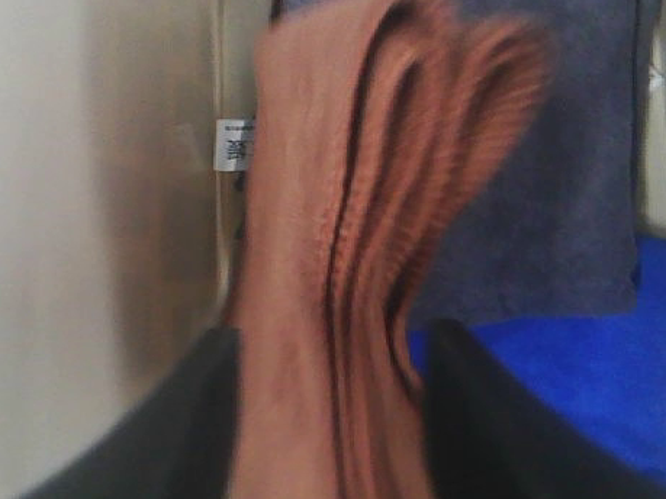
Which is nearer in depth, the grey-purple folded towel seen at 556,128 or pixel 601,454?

pixel 601,454

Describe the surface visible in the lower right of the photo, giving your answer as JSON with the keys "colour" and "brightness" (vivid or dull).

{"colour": "blue", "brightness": "vivid"}

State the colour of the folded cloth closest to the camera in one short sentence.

The closest folded cloth is orange-brown.

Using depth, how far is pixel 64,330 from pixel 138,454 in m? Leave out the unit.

0.160

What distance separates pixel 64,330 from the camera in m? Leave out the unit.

0.229

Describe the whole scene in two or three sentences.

A folded orange-brown cloth stands upright between two dark, blurry gripper fingers at the bottom of the view. Behind it are a grey-purple cloth and a bright blue area, with a beige surface along the left side. A small white tag with dark printing shows beside the orange-brown cloth.

